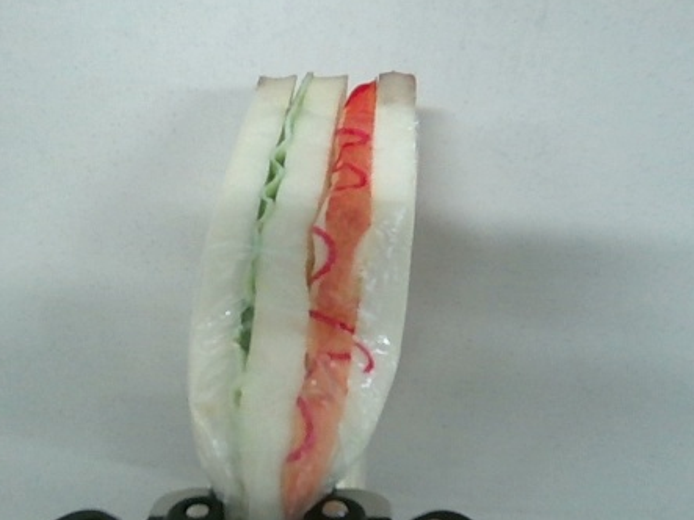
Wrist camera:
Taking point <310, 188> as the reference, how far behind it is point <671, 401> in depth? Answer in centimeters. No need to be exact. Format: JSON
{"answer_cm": 9}
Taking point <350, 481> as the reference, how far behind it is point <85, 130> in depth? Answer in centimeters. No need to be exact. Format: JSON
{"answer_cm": 8}
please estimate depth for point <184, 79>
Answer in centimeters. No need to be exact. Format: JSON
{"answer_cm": 21}
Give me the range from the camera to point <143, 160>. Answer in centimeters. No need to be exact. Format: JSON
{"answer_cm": 21}
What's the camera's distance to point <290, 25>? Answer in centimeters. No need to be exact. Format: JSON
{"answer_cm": 20}
